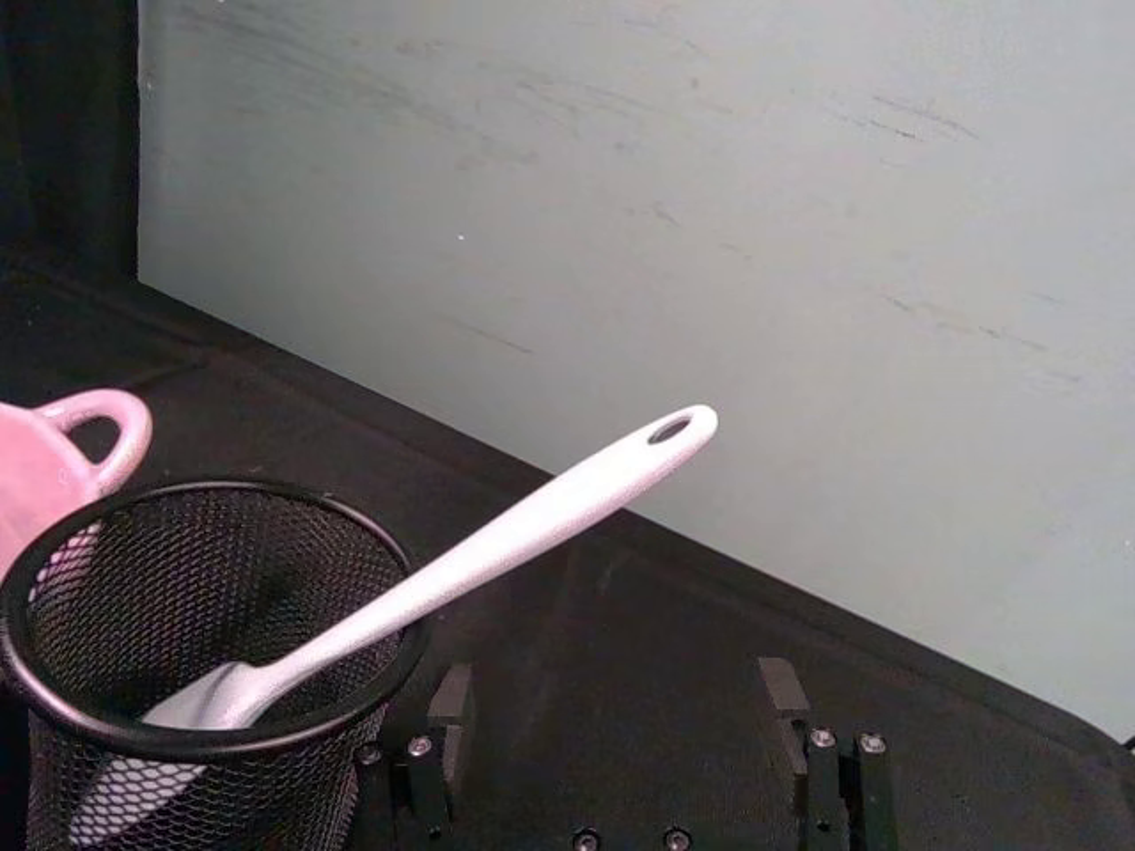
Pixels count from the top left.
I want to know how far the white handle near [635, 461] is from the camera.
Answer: Depth: 15.4 centimetres.
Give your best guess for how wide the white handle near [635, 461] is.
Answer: Maybe 1.2 centimetres.
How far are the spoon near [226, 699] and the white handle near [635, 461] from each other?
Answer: Looks like 13.4 centimetres.
